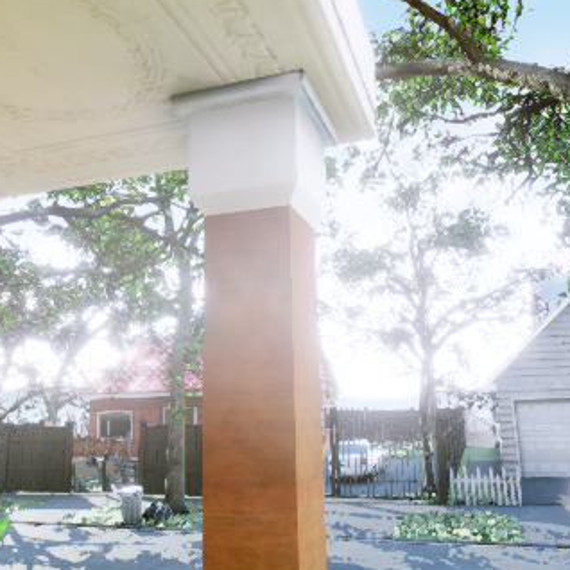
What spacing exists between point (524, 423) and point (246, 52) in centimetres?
2030

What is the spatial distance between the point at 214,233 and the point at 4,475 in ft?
83.0

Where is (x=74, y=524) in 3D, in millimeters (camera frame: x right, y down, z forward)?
(-6053, 6871, 16671)

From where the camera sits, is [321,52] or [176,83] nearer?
[321,52]

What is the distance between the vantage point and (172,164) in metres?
1.36

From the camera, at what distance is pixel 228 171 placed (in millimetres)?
1014

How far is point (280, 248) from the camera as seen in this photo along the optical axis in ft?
3.21

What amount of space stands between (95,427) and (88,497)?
7.64m

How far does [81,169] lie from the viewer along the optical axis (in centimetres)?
138

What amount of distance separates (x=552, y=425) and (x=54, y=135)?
2034 cm

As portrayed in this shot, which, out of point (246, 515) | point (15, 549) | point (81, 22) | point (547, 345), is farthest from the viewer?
point (547, 345)

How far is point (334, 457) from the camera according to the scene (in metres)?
18.9

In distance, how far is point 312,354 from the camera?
1048mm

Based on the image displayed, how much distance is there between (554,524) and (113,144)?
53.7 feet

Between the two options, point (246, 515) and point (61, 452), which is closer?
point (246, 515)

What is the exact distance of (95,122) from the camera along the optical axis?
45.4 inches

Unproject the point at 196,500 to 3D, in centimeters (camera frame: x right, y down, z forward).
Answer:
(-298, 726, 1947)

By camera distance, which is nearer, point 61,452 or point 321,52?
point 321,52

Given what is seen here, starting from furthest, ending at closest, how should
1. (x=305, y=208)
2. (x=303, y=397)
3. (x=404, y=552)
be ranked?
(x=404, y=552), (x=305, y=208), (x=303, y=397)

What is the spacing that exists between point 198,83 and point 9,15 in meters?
0.31

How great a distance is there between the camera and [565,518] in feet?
49.2

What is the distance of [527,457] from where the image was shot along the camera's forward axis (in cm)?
1873

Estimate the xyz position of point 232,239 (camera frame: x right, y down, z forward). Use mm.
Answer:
(-93, -81, 1012)
